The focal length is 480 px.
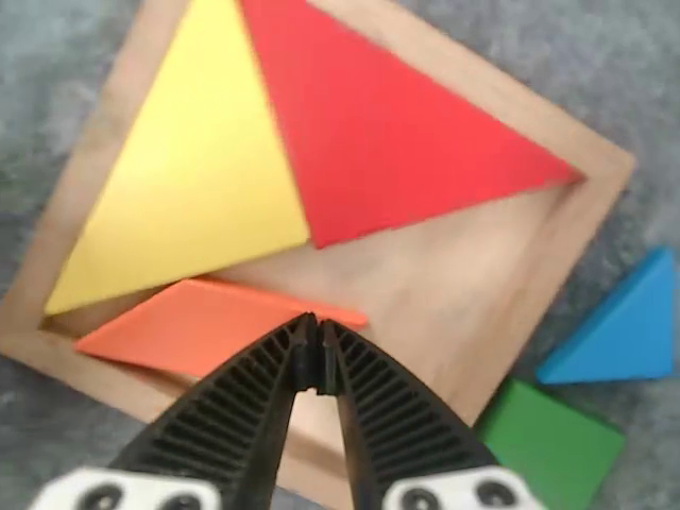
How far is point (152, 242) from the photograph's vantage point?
0.12 m

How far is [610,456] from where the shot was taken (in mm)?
135

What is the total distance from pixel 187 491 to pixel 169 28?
0.326 feet

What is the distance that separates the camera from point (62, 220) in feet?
0.40

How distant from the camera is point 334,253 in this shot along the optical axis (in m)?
0.13

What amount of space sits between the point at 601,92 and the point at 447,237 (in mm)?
55

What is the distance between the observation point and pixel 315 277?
5.27 inches

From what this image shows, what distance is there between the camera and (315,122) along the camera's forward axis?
0.12 meters

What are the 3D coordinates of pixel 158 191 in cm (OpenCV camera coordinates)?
(-4.4, -1.5, 12.2)

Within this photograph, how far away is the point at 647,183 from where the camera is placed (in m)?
0.13

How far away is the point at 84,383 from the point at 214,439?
0.06 meters

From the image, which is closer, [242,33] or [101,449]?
[242,33]

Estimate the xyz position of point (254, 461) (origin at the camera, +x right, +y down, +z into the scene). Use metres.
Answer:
(-0.014, 0.038, 0.086)

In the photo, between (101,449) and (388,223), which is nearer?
(388,223)

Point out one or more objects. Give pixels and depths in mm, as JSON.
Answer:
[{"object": "blue triangle", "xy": [627, 323], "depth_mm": 130}, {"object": "green square", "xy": [551, 452], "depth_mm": 134}]

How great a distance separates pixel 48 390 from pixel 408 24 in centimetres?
13.9

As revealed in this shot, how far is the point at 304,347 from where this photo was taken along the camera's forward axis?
11.4cm
